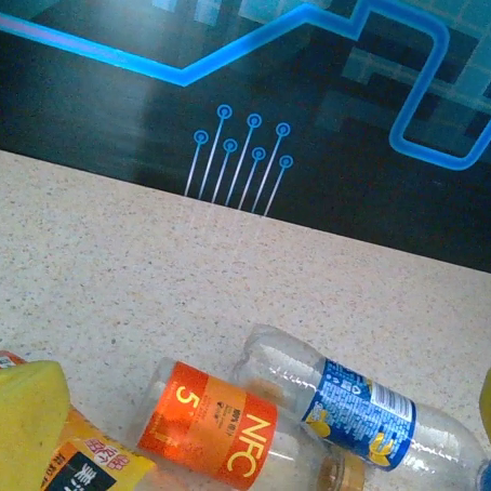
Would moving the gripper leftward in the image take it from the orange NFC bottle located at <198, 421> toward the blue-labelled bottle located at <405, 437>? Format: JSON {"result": "no"}
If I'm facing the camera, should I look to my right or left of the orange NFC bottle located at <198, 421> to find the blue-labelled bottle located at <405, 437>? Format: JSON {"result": "left"}
